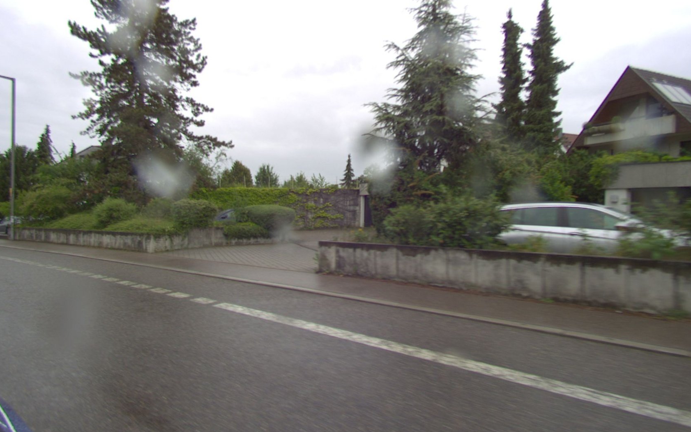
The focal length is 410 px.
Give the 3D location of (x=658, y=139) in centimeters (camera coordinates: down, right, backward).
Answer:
(-462, 1952, -2646)

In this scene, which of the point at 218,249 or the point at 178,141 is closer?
the point at 218,249

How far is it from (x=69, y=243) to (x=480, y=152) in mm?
17387

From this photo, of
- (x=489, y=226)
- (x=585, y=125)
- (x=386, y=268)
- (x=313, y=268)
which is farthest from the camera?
(x=585, y=125)

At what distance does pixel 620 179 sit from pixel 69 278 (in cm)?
1704

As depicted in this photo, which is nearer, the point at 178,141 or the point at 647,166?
the point at 647,166

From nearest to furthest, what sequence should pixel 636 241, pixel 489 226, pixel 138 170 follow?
pixel 636 241 → pixel 489 226 → pixel 138 170

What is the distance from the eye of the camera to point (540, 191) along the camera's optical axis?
15179mm

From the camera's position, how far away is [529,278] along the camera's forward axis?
6.24 m

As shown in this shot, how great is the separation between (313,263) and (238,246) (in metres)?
6.30

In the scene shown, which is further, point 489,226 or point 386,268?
point 386,268

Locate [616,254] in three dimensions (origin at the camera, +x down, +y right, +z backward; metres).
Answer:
(0.51, 3.74, -5.86)

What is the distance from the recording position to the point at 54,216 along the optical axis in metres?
19.6

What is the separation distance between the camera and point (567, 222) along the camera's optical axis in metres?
7.30

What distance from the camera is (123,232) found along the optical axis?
47.4ft

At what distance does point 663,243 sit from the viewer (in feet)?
17.6

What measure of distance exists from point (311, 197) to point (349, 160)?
1301 inches

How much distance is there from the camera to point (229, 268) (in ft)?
32.3

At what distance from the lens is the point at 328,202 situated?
26938 millimetres

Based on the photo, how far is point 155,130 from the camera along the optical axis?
20550 millimetres

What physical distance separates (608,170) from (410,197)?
23.0ft

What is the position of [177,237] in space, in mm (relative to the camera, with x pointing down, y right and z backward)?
(726, -5831, -13963)

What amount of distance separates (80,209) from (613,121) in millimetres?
32344
